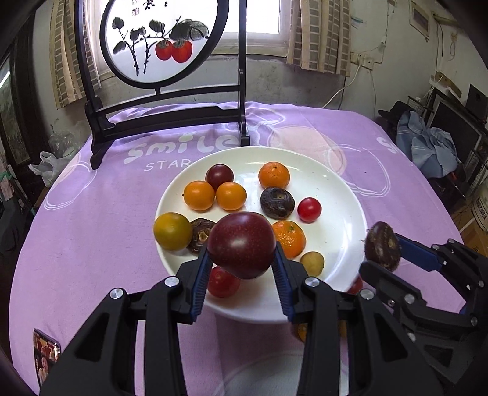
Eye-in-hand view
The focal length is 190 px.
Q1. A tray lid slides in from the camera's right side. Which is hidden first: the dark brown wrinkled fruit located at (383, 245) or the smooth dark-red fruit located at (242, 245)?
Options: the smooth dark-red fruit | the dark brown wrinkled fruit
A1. the dark brown wrinkled fruit

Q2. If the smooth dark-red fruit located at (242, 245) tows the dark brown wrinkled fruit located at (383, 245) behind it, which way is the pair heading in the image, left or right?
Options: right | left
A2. left

